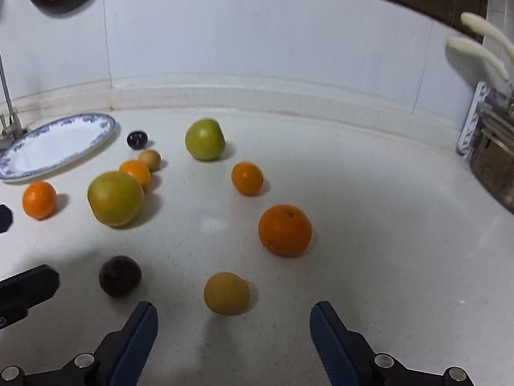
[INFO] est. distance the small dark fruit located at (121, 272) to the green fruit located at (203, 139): 18.3 cm
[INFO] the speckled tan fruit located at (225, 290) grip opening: 2.9 cm
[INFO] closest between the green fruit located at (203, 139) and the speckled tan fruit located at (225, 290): The speckled tan fruit
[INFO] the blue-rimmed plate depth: 38.2 cm
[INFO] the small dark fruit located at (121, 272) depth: 17.5 cm
